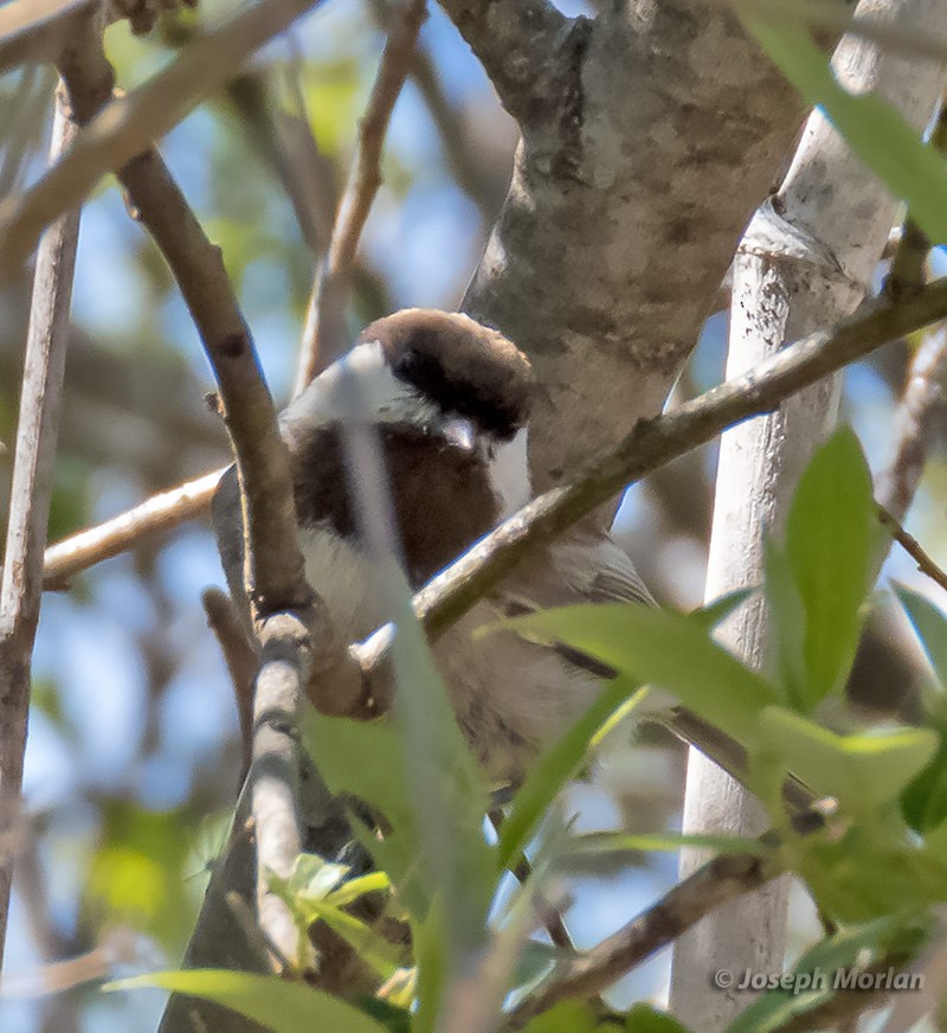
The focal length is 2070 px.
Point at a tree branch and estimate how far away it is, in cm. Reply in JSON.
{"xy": [253, 466], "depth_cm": 30.8}
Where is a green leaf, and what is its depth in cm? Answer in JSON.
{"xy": [830, 558], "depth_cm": 23.9}
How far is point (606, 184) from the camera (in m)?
0.418
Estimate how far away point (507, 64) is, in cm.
42.5
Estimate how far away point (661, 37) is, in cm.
40.5
